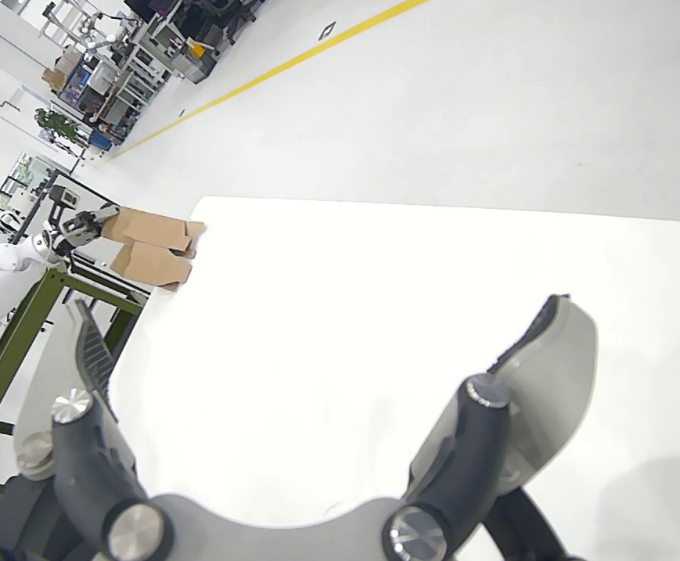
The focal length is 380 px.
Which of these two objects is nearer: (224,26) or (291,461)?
(291,461)

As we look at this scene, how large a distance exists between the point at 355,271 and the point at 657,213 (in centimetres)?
76.9

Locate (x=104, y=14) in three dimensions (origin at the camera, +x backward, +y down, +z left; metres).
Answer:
(-4.292, -3.464, 3.025)

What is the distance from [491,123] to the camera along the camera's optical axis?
1.227 m

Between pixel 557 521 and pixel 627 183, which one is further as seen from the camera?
pixel 627 183

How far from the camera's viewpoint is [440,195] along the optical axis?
124.1 cm

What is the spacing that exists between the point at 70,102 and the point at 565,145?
5.828m

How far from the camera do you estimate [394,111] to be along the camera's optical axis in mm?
1595

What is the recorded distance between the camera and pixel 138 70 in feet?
14.736

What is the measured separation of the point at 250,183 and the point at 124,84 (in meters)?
3.910

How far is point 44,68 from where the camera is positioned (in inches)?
172.23

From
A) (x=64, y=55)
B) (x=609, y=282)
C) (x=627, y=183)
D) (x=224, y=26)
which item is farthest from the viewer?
(x=64, y=55)

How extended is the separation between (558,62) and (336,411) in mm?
1307

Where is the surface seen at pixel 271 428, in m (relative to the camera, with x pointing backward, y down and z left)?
(-0.413, 0.163, 0.075)

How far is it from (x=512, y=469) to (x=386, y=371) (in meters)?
0.273

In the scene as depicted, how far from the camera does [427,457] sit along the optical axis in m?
0.075

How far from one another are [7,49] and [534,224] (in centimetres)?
644.0

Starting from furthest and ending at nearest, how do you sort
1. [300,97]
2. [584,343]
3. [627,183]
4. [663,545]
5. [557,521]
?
[300,97]
[627,183]
[557,521]
[663,545]
[584,343]

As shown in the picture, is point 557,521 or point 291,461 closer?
point 557,521

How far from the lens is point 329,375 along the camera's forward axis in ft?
1.276

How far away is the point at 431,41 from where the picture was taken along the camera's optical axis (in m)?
1.637

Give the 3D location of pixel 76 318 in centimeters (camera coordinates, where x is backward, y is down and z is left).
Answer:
(-9.6, 1.0, 7.3)

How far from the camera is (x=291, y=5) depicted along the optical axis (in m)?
3.104
